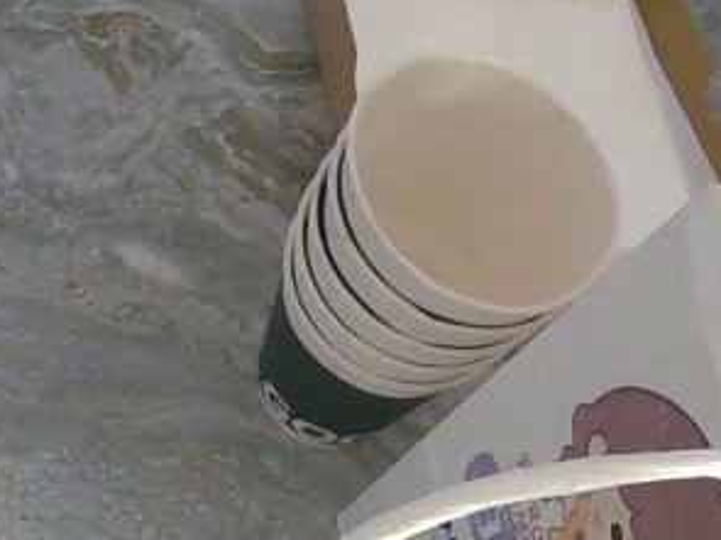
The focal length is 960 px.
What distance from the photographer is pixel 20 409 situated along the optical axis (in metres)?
0.391

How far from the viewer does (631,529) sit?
19.8 cm

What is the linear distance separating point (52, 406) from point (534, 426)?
0.225m

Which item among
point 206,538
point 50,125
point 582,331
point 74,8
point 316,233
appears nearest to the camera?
point 582,331

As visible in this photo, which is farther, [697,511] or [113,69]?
[113,69]

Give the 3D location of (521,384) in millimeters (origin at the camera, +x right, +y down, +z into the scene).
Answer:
(43, 31, 252)

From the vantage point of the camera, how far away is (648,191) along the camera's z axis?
495mm

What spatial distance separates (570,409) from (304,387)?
155mm

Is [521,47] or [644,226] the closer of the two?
[644,226]

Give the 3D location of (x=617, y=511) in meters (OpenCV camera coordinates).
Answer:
(0.056, 0.053, 0.204)

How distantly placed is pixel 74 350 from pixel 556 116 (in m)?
0.223

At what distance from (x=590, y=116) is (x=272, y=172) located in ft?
0.579

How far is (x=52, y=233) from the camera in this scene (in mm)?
429

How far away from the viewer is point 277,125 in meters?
0.492

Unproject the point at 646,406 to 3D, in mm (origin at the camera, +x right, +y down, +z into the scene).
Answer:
(60, 29, 194)

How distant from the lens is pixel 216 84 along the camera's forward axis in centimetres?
49.1

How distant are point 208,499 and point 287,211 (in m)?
0.145

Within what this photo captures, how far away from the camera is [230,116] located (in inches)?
19.11

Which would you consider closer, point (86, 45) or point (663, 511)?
point (663, 511)

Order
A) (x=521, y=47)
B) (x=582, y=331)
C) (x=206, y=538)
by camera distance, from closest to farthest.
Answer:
1. (x=582, y=331)
2. (x=206, y=538)
3. (x=521, y=47)

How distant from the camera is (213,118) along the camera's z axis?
1.580 ft

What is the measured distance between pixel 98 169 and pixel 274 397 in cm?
13.6

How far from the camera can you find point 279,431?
41.7cm
